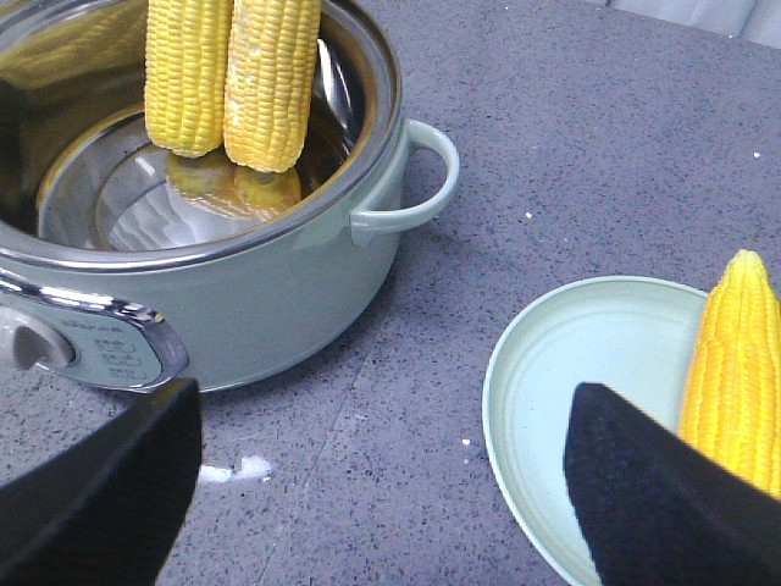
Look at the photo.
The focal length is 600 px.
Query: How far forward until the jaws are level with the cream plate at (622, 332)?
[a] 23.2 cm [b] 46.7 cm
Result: [a]
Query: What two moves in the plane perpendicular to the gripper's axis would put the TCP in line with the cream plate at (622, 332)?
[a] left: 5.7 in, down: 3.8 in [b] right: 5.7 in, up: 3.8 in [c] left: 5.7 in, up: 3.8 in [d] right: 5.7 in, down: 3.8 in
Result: [d]
